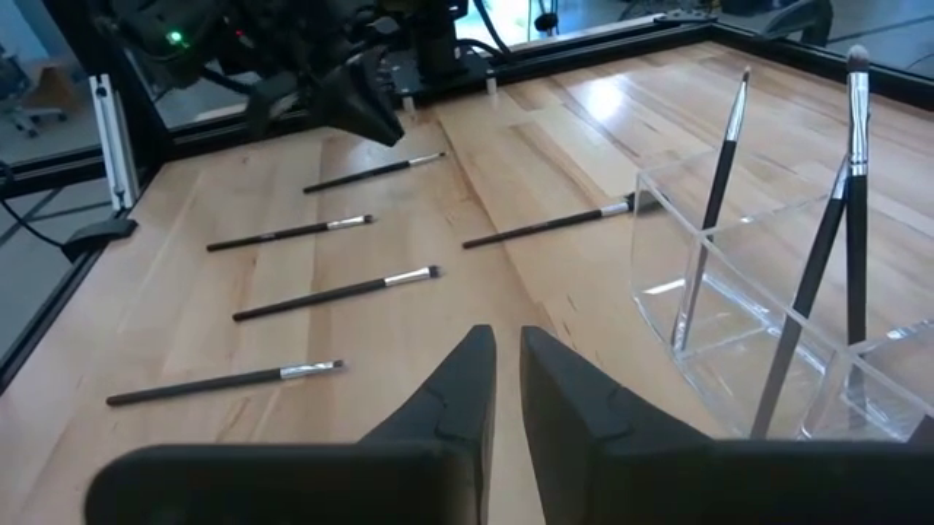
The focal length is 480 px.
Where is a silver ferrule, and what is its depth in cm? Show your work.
Pixel: (857, 78)
Edges: (858, 73), (858, 175)
Span in the image = 175 - 73 = 102 px
True span ~ 4.1 cm
Distance = focal length * true span / span in the image = 480 * 4.1 / 102 = 19.3 cm
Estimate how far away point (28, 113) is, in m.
3.369
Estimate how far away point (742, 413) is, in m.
0.213
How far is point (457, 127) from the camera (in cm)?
52.0
